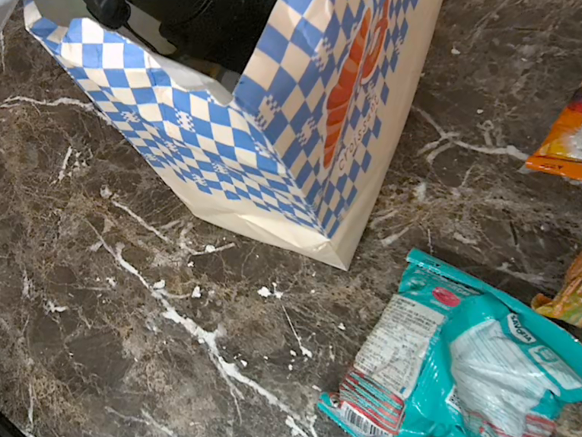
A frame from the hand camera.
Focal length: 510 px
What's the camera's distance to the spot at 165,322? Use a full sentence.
In this image, the depth of the spot at 165,322 is roughly 46.2 centimetres.

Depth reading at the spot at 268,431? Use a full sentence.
The photo places the spot at 268,431 at a depth of 42.1 centimetres.

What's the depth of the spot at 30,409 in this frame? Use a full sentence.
From where the picture was taken, the spot at 30,409 is about 46.6 centimetres away.

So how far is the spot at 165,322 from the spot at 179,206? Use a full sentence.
In the real scene, the spot at 165,322 and the spot at 179,206 are separated by 10.4 centimetres, point to point.

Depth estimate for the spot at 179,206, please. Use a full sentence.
From the viewpoint of this photo, the spot at 179,206 is 49.1 centimetres away.

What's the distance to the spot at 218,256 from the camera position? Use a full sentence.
The distance from the camera to the spot at 218,256 is 47.0 centimetres.

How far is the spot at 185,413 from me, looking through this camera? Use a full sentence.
The z-distance from the camera to the spot at 185,413 is 43.7 centimetres.

